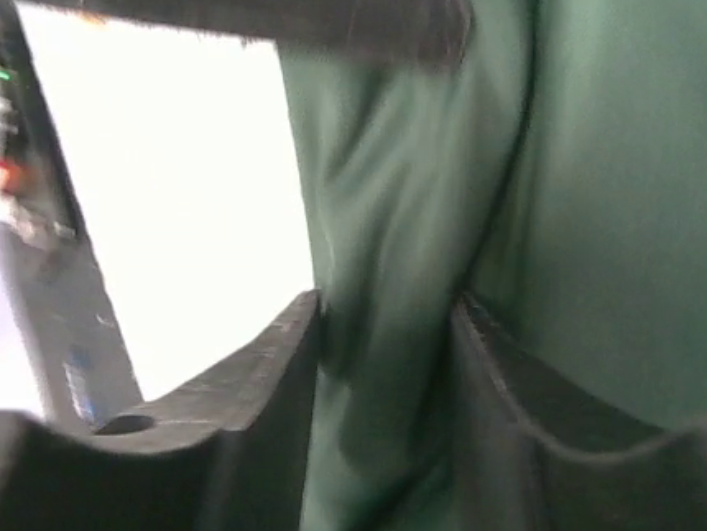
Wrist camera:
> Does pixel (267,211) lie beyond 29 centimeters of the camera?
no
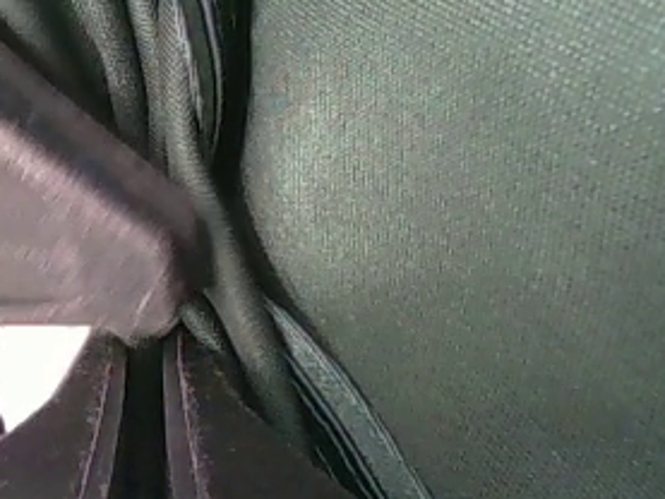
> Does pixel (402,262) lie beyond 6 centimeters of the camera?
yes
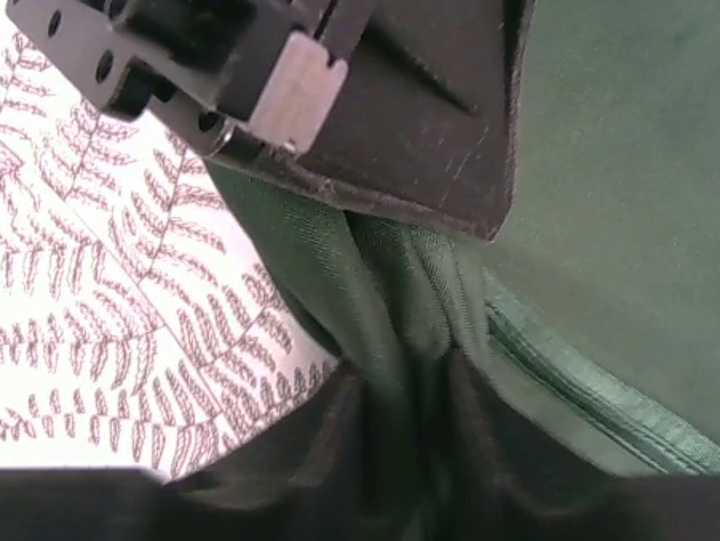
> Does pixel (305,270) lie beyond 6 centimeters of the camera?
yes
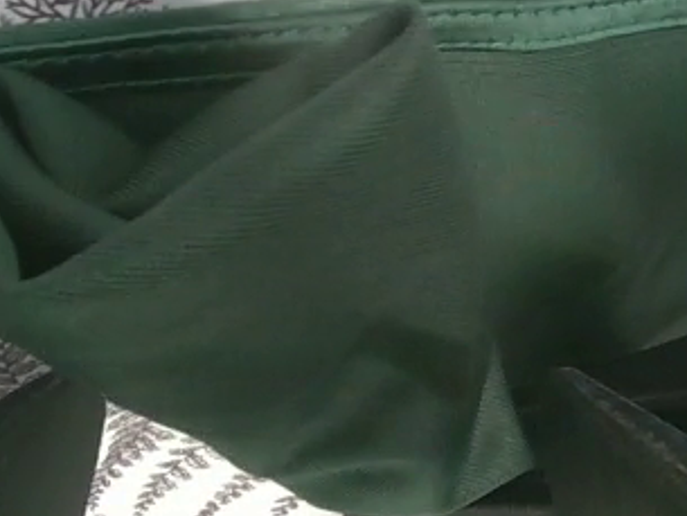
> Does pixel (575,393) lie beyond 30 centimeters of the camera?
no
